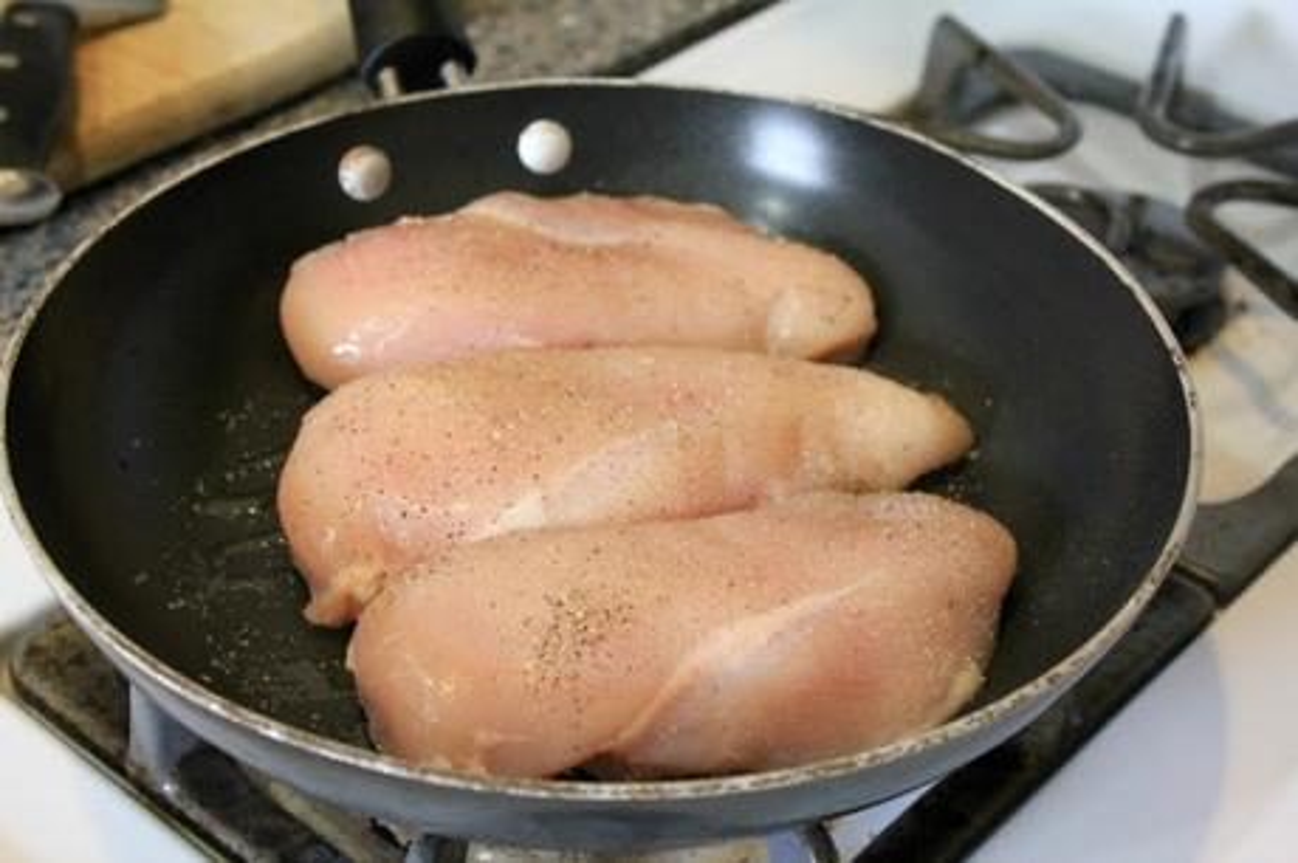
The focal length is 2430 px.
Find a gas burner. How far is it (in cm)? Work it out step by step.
Pixel: (1152, 255)
Opposite edges: (1039, 184), (1223, 320)
Size in pixels = √((1223 - 1039)² + (320 - 184)²) = 229 px
True size ≈ 6.8 cm
Depth = focal length · true size / size in pixels = 2430 · 6.8 / 229 = 72.2 cm
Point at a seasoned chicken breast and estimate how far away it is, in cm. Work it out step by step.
Pixel: (579, 449)
Opposite edges: (280, 489), (946, 404)
Size in pixels = √((946 - 280)² + (489 - 404)²) = 671 px
True size ≈ 16.8 cm
Depth = focal length · true size / size in pixels = 2430 · 16.8 / 671 = 60.8 cm
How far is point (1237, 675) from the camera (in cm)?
60.3
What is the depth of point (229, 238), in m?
0.663
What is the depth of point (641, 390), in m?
0.620
